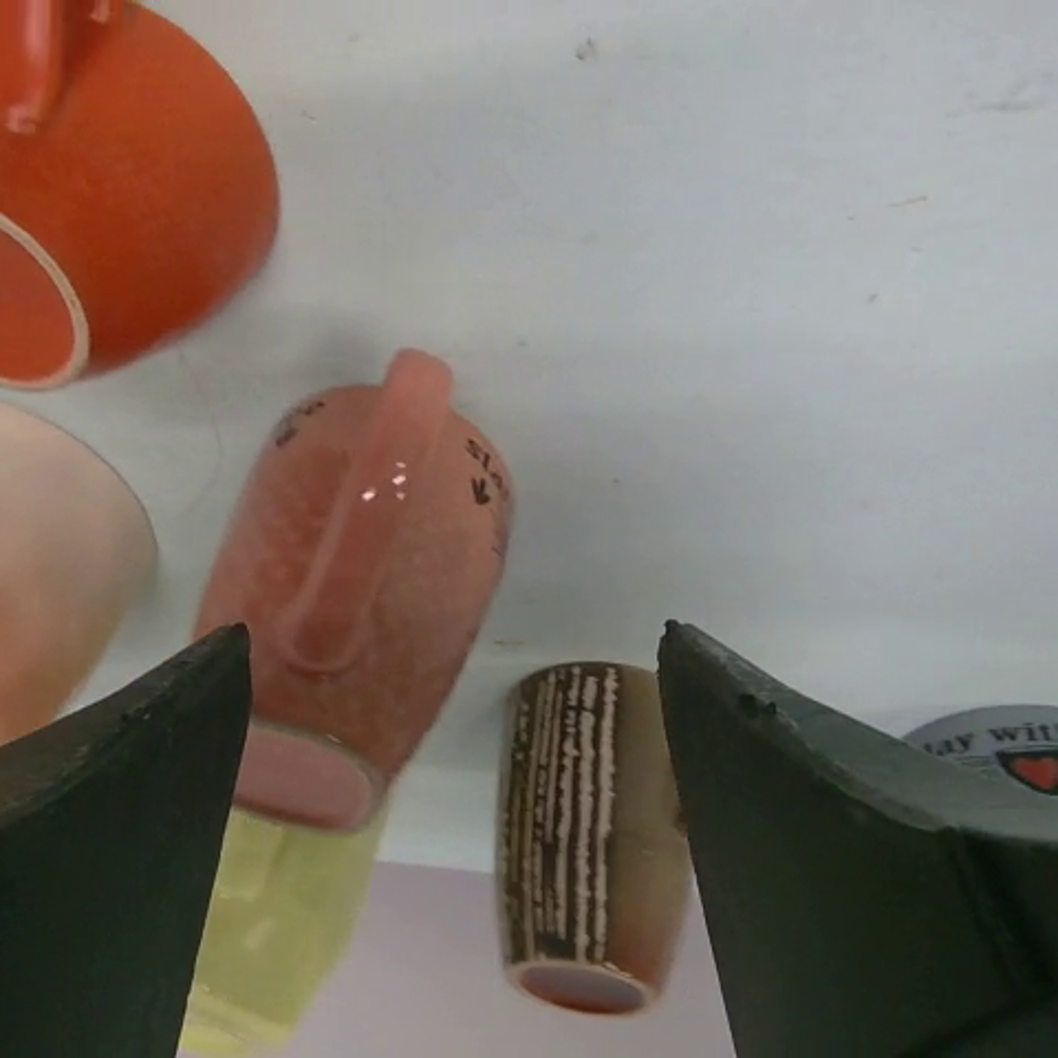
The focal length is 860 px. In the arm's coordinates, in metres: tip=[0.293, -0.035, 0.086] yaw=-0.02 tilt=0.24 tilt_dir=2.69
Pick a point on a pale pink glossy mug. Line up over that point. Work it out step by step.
Pale pink glossy mug: at (358, 567)
Spot straight below the gripper: (526, 391)
Offset right in the picture ≈ -0.022 m
Offset up in the picture ≈ -0.001 m
Picture right, in the arm's axes = (cos(yaw), sin(yaw)) = (cos(-0.02), sin(-0.02)) = (1.000, -0.020)
Picture up, in the arm's axes = (-sin(yaw), cos(yaw)) = (0.020, 1.000)
Move = offset right × picture right + offset up × picture up = -0.022 × (1.000, -0.020) + (-0.001) × (0.020, 1.000) = (-0.022, -0.001) m
Target = tip + move = (0.293, -0.035) + (-0.022, -0.001) = (0.271, -0.036) m
Distance to move = √((-0.022)² + (-0.001)²) = 0.022 m
Lined up before the move (within 0.02 m)? 0.022 ≥ 0.02, so no
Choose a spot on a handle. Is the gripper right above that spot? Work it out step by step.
Handle: at (322, 622)
Spot straight below the gripper: (526, 391)
Offset right in the picture ≈ -0.027 m
Offset up in the picture ≈ -0.008 m
Picture right, in the arm's axes = (cos(yaw), sin(yaw)) = (cos(-0.02), sin(-0.02)) = (1.000, -0.020)
Picture up, in the arm's axes = (-sin(yaw), cos(yaw)) = (0.020, 1.000)
Move = offset right × picture right + offset up × picture up = -0.027 × (1.000, -0.020) + (-0.008) × (0.020, 1.000) = (-0.027, -0.007) m
Target = tip + move = (0.293, -0.035) + (-0.027, -0.007) = (0.266, -0.042) m
Distance to move = √((-0.027)² + (-0.007)²) = 0.028 m
Lined up (within 0.02 m)? 0.028 ≥ 0.02, so no
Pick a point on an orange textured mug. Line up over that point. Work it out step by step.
Orange textured mug: at (78, 203)
Spot straight below the gripper: (526, 391)
Offset right in the picture ≈ -0.066 m
Offset up in the picture ≈ 0.061 m
Picture right, in the arm's axes = (cos(yaw), sin(yaw)) = (cos(-0.02), sin(-0.02)) = (1.000, -0.020)
Picture up, in the arm's axes = (-sin(yaw), cos(yaw)) = (0.020, 1.000)
Move = offset right × picture right + offset up × picture up = -0.066 × (1.000, -0.020) + 0.061 × (0.020, 1.000) = (-0.065, 0.062) m
Target = tip + move = (0.293, -0.035) + (-0.065, 0.062) = (0.228, 0.027) m
Distance to move = √((-0.065)² + 0.062²) = 0.090 m
Lined up before the move (within 0.02 m)? 0.090 ≥ 0.02, so no
